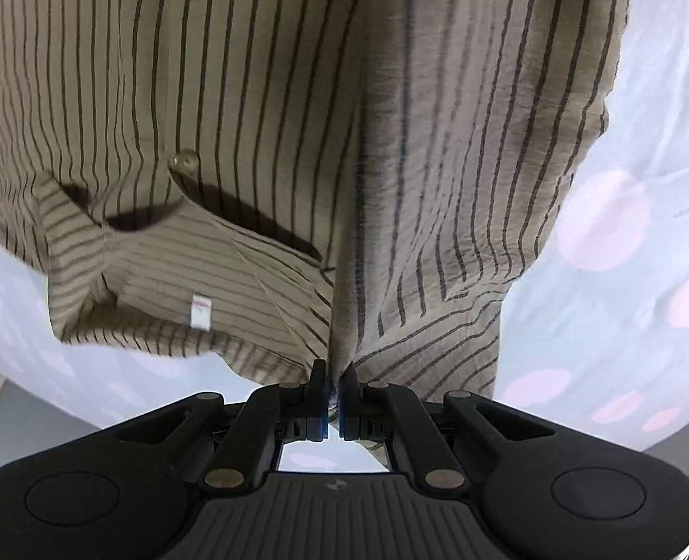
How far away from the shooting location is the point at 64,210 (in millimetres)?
183

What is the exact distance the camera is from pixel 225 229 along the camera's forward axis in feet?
0.596

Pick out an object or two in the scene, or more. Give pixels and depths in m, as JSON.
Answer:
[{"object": "small white label", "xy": [201, 310], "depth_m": 0.241}]

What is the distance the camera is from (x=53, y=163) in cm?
17.0

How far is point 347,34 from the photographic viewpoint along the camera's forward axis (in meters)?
0.105

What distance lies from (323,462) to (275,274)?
0.387 metres

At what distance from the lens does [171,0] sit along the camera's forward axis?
102mm

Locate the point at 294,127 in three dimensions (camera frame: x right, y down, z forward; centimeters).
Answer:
(-1.8, -5.7, 13.4)

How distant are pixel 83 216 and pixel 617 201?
300 mm

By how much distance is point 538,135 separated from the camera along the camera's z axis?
12.7 cm

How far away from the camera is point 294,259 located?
184mm

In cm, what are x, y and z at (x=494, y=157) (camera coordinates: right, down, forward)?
(6.0, -4.9, 13.6)

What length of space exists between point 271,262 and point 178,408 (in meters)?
0.117

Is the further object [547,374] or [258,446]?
[547,374]

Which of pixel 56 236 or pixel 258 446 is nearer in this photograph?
pixel 258 446

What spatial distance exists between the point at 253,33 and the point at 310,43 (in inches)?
0.83

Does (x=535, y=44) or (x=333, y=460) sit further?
(x=333, y=460)

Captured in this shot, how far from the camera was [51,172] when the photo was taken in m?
0.176
